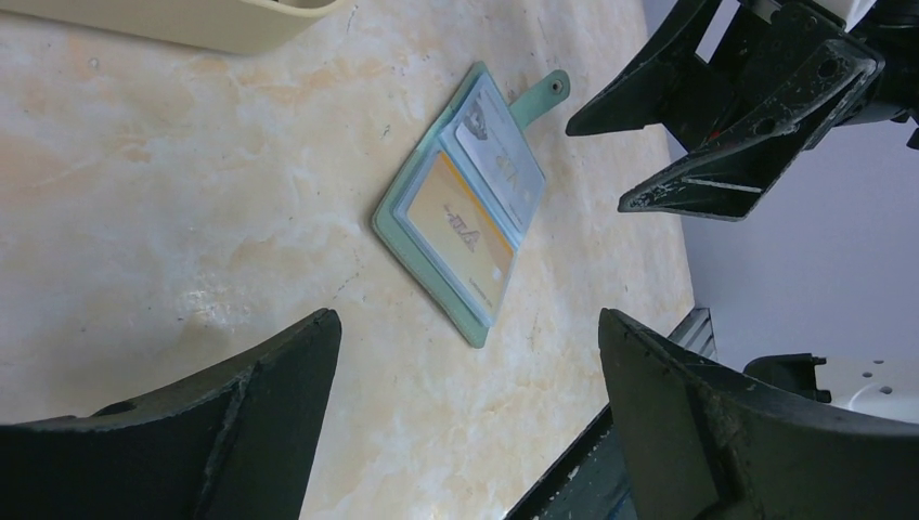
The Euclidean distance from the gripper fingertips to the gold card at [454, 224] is 11.4 cm.
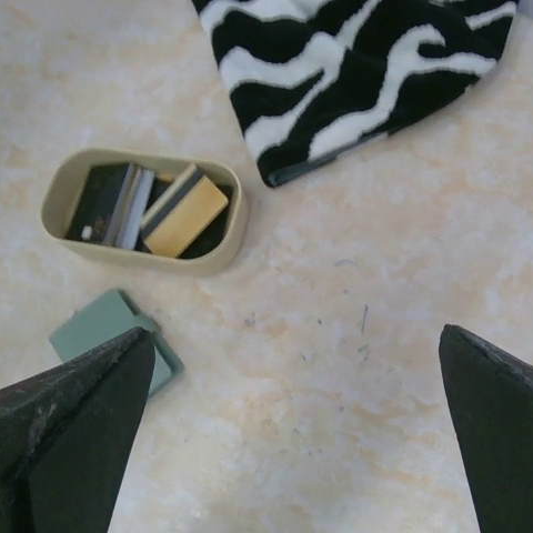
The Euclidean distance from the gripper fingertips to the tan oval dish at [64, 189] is 40.4 cm.
